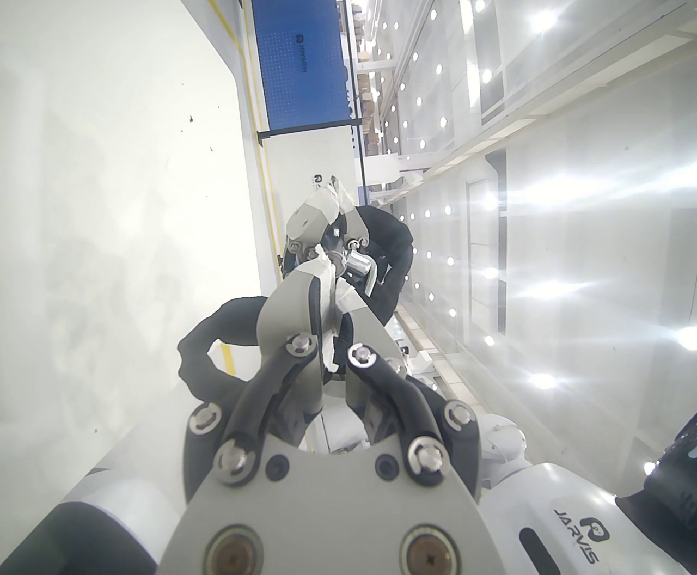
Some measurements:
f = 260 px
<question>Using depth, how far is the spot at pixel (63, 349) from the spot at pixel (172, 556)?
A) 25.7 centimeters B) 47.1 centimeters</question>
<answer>A)</answer>
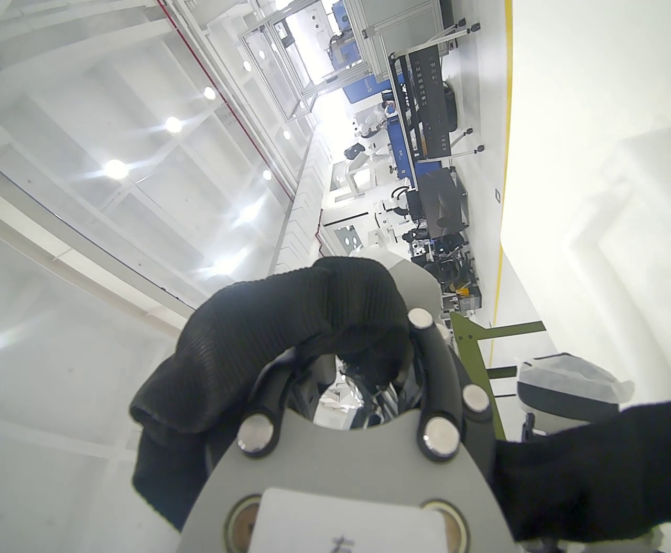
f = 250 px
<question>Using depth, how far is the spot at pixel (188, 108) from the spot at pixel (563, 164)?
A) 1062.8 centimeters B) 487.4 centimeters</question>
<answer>B)</answer>
